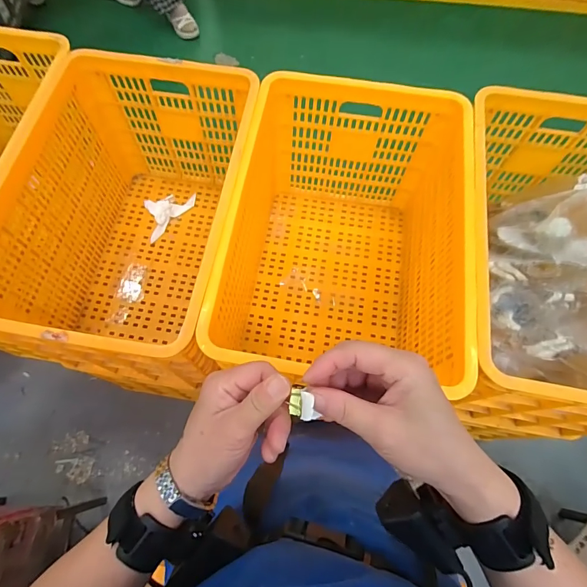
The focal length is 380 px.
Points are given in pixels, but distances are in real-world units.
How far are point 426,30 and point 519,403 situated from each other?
6.718ft

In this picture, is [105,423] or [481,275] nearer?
[481,275]

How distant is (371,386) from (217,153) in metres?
0.89

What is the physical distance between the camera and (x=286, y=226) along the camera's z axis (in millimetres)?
1065

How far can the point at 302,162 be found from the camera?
3.296 ft

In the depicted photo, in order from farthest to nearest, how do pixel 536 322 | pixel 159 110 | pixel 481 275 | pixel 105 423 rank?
pixel 105 423, pixel 159 110, pixel 536 322, pixel 481 275

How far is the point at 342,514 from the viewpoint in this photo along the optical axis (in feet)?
1.11

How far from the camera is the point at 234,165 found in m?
0.69

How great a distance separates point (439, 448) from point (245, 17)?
8.028ft

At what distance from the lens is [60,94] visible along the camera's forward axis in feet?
2.53

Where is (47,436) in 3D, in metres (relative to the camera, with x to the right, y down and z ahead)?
(-0.787, 0.457, 1.164)

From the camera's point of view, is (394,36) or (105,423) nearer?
(105,423)

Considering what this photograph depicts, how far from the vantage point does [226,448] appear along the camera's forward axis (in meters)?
0.25

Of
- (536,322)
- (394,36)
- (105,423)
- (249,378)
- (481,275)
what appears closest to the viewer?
(249,378)

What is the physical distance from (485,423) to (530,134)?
2.165 feet

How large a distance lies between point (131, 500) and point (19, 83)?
1.20 meters

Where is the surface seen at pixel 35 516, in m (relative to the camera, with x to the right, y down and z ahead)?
(-0.549, 0.474, 0.769)

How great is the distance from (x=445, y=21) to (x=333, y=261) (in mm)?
1750

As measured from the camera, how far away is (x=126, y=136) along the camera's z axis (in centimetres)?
101.3

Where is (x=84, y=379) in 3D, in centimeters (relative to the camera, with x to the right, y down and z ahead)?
(-69.4, 28.5, 121.6)

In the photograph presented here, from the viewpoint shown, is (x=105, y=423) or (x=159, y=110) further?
(x=105, y=423)

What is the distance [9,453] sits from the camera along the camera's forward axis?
1.15m

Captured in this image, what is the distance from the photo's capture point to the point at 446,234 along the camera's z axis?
73.0 centimetres
